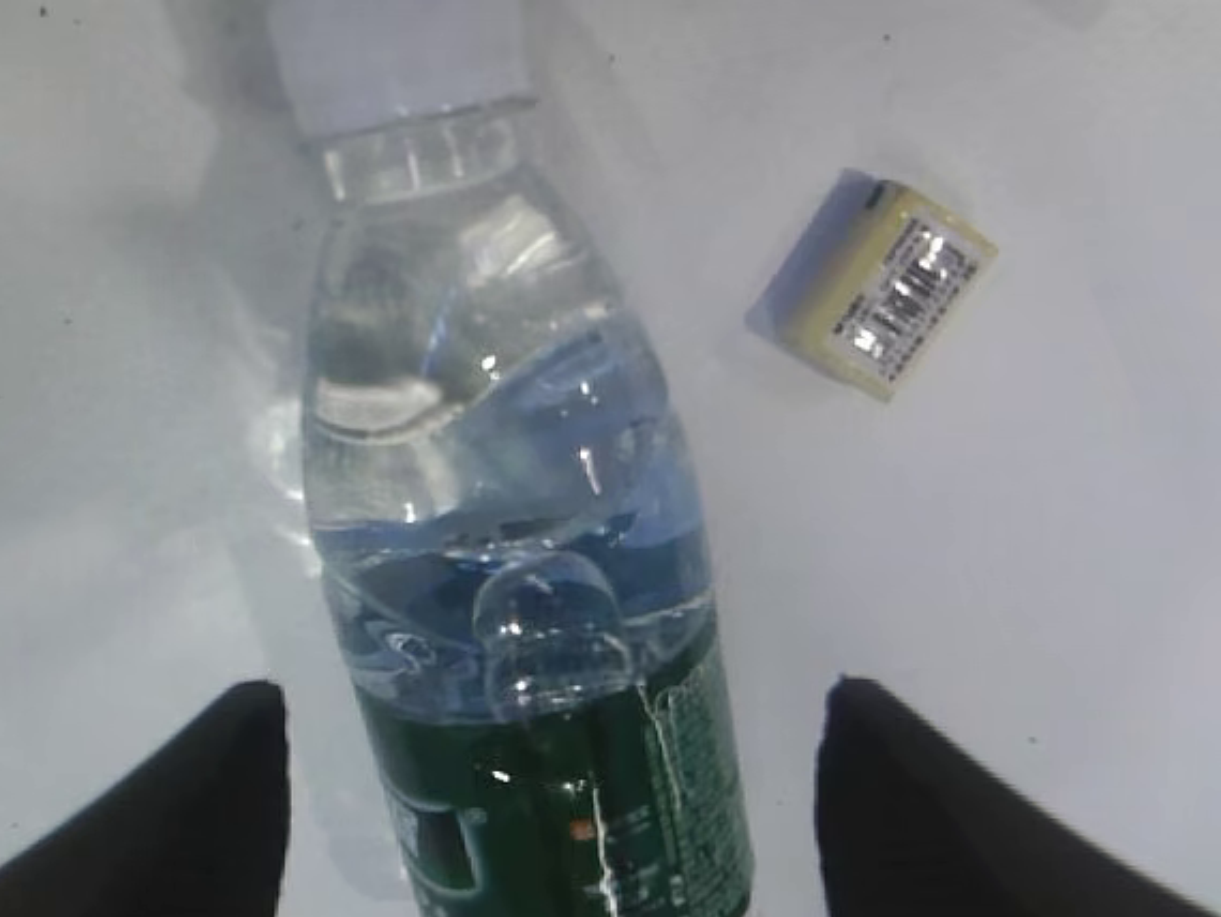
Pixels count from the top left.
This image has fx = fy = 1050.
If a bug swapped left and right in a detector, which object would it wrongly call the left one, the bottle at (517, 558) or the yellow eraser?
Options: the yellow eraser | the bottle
the yellow eraser

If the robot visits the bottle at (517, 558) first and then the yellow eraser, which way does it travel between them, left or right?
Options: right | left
right

